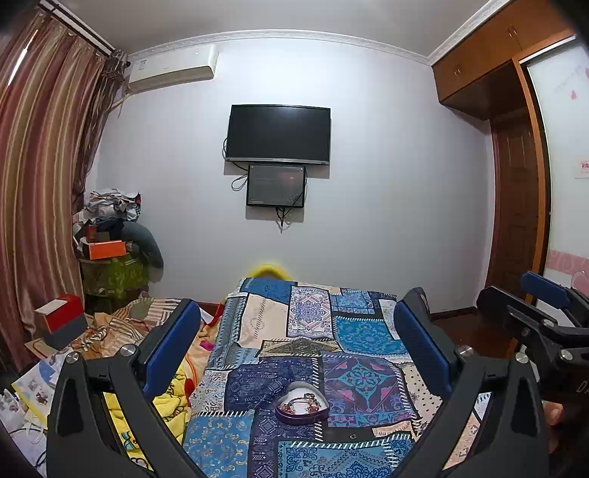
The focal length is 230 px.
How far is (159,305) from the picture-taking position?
1.04 metres

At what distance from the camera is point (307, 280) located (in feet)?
5.67

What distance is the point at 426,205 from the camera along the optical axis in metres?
1.68

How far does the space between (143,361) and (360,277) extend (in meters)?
1.78

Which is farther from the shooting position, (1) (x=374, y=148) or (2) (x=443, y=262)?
(2) (x=443, y=262)

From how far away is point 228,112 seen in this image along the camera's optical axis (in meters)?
1.53

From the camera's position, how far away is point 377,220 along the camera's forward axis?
1.68 meters

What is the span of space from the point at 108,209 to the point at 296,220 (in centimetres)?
141.6

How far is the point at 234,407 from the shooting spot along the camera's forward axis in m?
0.37

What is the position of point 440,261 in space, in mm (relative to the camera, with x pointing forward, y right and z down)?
(1750, 1284, 200)

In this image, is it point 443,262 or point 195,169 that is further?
point 443,262

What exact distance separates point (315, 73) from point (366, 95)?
451mm

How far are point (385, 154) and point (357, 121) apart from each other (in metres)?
0.34

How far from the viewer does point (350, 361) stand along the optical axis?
514mm

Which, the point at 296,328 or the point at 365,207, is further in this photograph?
the point at 365,207

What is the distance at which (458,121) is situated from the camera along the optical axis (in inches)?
62.85

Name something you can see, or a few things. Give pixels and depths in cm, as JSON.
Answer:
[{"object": "cluttered stand", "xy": [110, 256], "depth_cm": 117.8}, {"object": "yellow cloth", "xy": [171, 399], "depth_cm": 40.4}, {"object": "purple heart-shaped box", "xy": [302, 404], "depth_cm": 36.5}, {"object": "patterned blue bedspread", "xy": [296, 331], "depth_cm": 78.2}]

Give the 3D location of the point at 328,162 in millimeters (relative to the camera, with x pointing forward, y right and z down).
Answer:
(1552, 236, -532)
